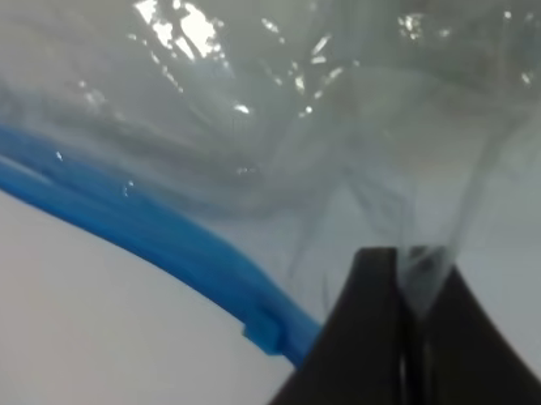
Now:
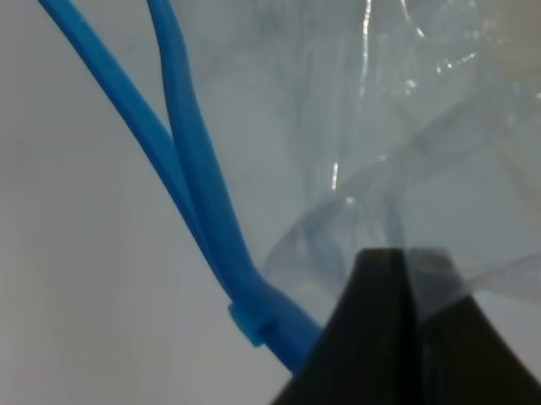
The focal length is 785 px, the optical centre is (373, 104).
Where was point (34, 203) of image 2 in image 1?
out of view
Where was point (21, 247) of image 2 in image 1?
out of view
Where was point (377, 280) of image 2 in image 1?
on the gripper
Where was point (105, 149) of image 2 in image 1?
out of view
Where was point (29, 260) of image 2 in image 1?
out of view
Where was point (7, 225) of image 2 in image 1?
out of view
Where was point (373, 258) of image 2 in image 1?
on the gripper
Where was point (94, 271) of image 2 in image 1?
out of view
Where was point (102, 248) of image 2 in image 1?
out of view
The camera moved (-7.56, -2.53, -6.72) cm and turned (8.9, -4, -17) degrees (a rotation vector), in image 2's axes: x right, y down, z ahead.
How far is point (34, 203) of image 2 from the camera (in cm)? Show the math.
Same point in image 1: out of view, so can't triangulate
Depth ~ 38.4 cm
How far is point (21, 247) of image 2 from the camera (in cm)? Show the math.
Same point in image 1: out of view, so can't triangulate
Depth ~ 38.9 cm
